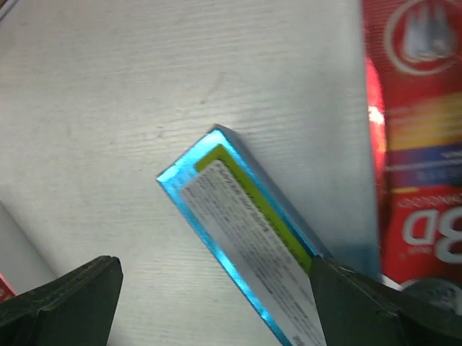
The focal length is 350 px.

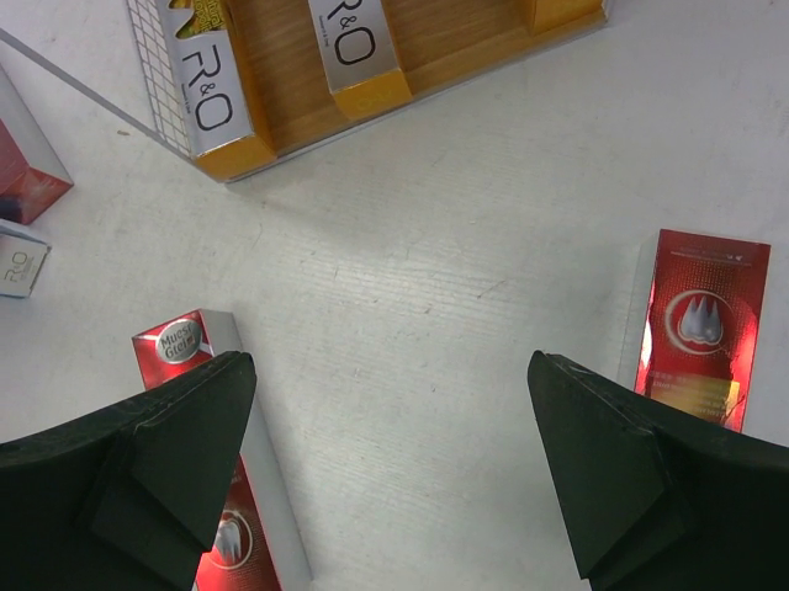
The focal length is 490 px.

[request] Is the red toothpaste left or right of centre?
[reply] Right
